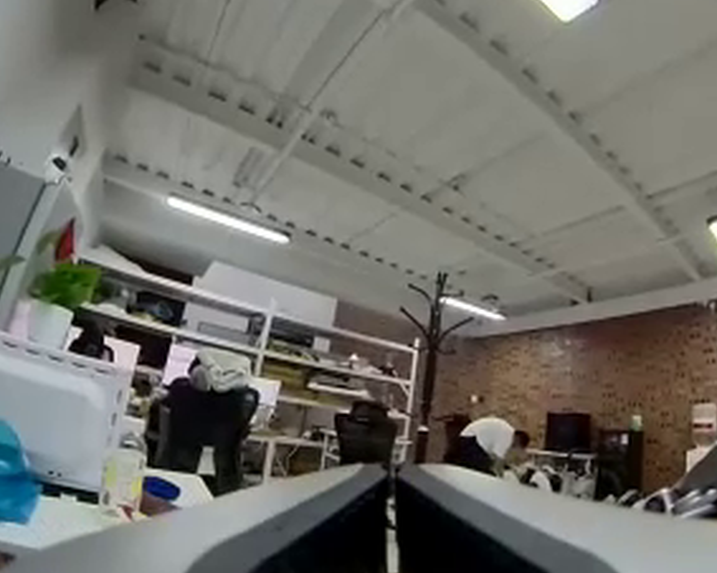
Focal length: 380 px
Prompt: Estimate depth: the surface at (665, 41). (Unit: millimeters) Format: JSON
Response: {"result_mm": 1357}

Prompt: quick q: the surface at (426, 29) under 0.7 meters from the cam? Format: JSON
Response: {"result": false}

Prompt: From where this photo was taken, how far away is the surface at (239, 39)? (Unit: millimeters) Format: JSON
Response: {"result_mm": 1934}

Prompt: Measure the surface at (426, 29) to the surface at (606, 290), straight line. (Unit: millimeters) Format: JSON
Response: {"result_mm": 4003}

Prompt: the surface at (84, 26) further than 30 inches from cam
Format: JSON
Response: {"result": true}

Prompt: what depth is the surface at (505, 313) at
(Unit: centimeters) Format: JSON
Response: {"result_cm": 493.5}

